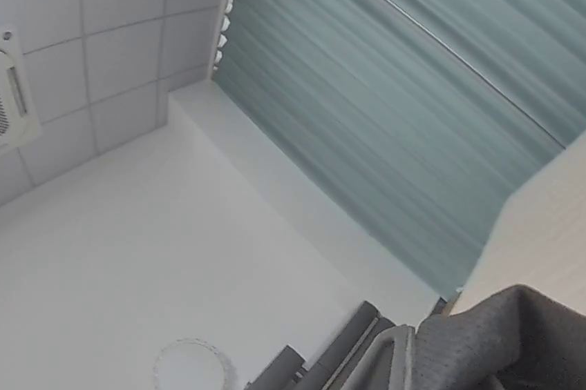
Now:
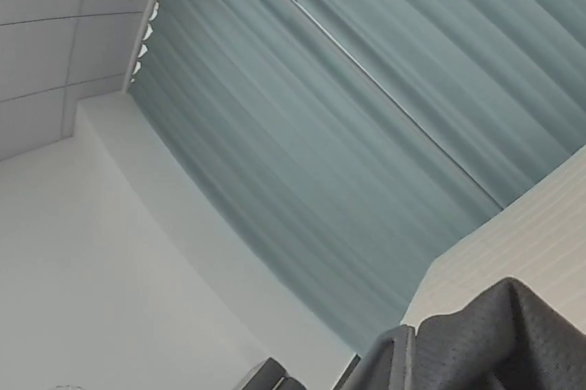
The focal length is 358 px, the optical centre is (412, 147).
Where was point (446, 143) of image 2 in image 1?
[511, 94]
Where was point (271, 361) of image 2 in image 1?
[365, 304]
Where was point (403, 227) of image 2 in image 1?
[477, 173]
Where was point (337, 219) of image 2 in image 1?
[418, 171]
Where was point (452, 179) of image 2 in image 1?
[519, 126]
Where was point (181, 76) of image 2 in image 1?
[262, 59]
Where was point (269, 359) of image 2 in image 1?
[363, 303]
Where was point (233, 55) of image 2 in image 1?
[311, 35]
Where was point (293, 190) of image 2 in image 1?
[376, 149]
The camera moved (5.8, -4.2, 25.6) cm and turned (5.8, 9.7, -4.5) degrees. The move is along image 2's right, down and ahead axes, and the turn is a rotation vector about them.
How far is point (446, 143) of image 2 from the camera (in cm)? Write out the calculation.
In image 1: (511, 94)
Lens distortion: small
Corrected for the turn = (511, 94) rotated by (-5.8, -9.7, 4.5) degrees = (450, 137)
Shift in y = 137 − 143 = -6 px, too small to triangulate
Estimated depth ≈ 171.2 cm
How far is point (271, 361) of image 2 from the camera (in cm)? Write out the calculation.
In image 1: (365, 304)
Lens distortion: too large to triangulate
Estimated depth ≈ 204.2 cm
